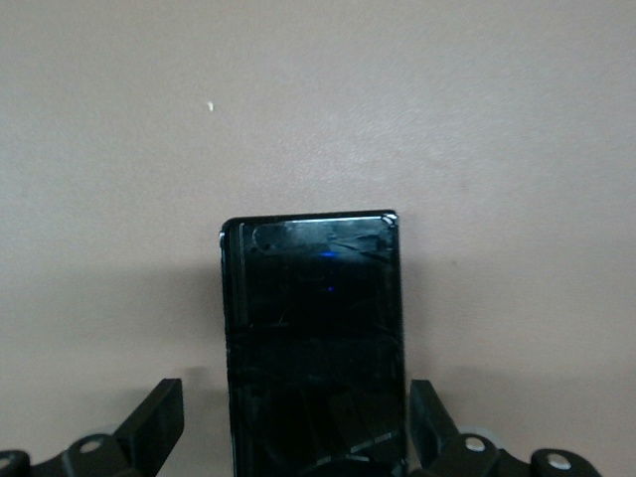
[request] Quick one: depth of the small black squarish phone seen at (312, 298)? A rough figure will do.
[reply] 6 inches
